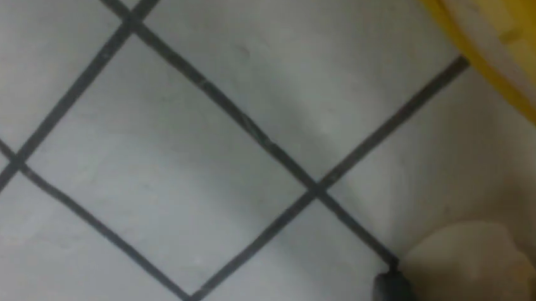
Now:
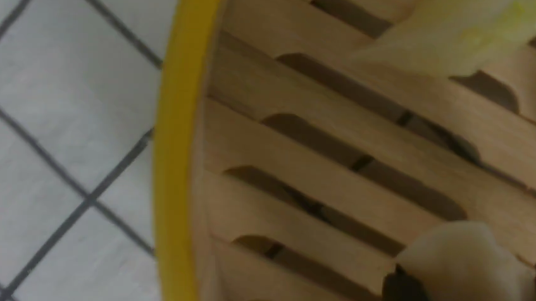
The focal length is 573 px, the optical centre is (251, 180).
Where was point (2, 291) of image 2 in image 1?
out of view
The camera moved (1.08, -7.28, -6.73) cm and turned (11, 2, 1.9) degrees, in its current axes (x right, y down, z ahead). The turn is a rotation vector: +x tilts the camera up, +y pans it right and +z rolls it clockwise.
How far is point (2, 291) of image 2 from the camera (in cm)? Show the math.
In image 1: out of view, so can't triangulate
Estimated depth ≈ 17.4 cm
